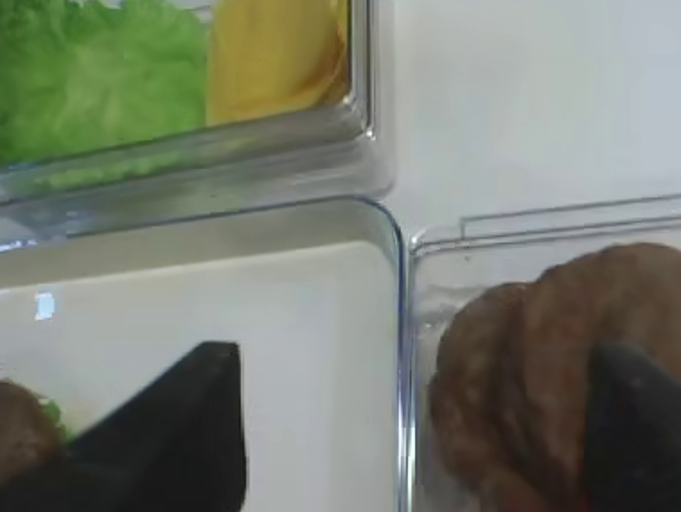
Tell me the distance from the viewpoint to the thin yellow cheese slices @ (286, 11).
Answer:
40.3 centimeters
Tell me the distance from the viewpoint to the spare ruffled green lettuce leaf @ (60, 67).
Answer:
44.2 centimeters
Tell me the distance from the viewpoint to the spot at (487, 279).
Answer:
36.0 centimeters
